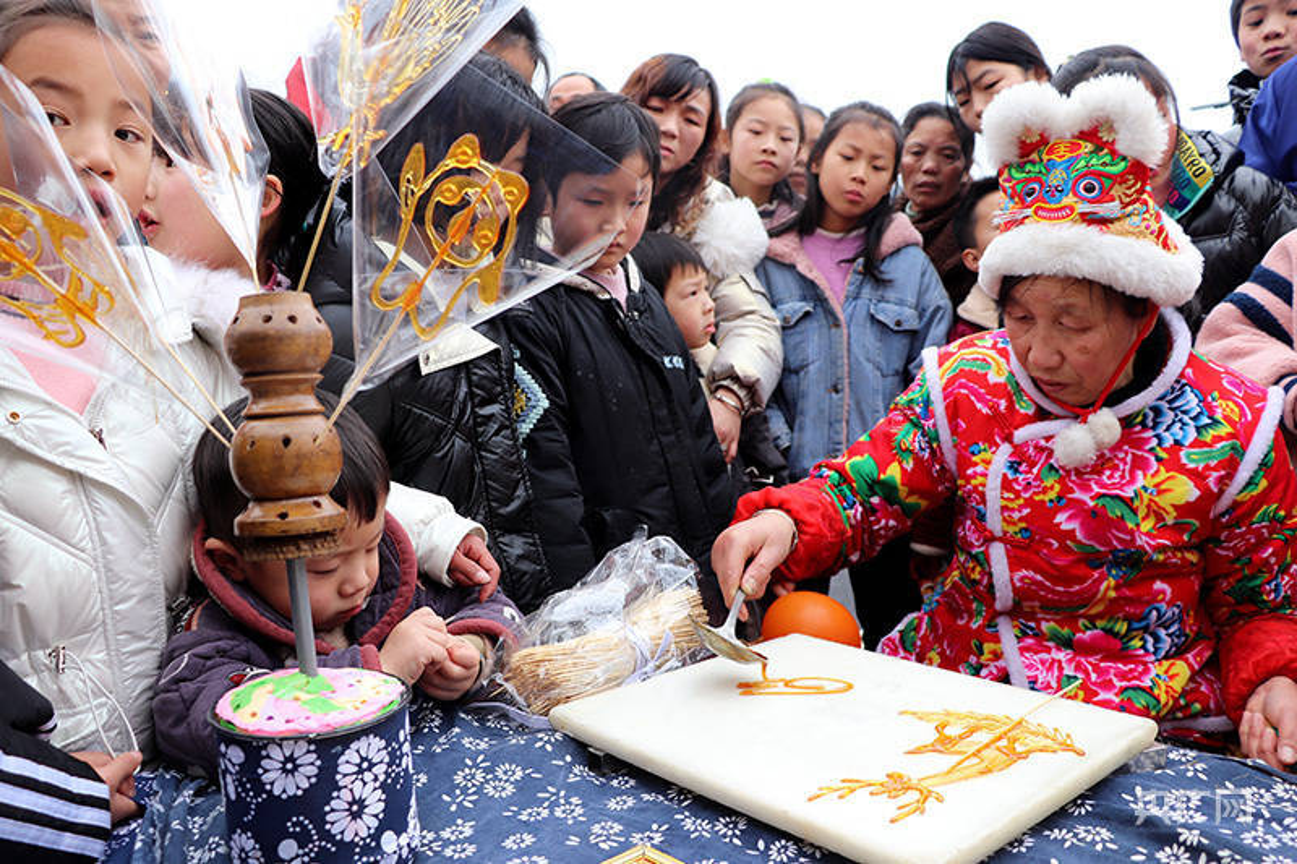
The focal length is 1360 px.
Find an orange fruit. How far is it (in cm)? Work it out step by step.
Position in the image: (811, 618)
Opposite edges: (766, 611), (858, 624)
Span in the image = sqrt((858 - 766)^2 + (624 - 611)^2) = 93 px
Real span: about 9.2 cm
Depth = focal length * real span / span in the image = 1360 * 9.2 / 93 = 134.5 cm
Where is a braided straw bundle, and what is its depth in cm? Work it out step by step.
Position in the image: (605, 652)
Opposite edges: (516, 691), (702, 610)
Span in the image = sqrt((702 - 516)^2 + (691 - 610)^2) = 203 px
Real span: about 17.6 cm
Depth = focal length * real span / span in the image = 1360 * 17.6 / 203 = 117.9 cm
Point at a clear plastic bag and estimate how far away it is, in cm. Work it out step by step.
Position in the image: (610, 626)
Opposite edges: (513, 691), (697, 569)
Span in the image = sqrt((697 - 513)^2 + (691 - 569)^2) = 221 px
Real span: about 20.0 cm
Depth = focal length * real span / span in the image = 1360 * 20.0 / 221 = 123.1 cm
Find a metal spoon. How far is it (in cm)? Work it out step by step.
Position in the image: (727, 636)
Opposite edges: (691, 615), (743, 662)
Span in the image = sqrt((743 - 691)^2 + (662 - 615)^2) = 70 px
Real span: about 6.0 cm
Depth = focal length * real span / span in the image = 1360 * 6.0 / 70 = 116.6 cm
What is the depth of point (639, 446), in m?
1.695
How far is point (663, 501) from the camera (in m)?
1.708
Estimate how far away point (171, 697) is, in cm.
104.6
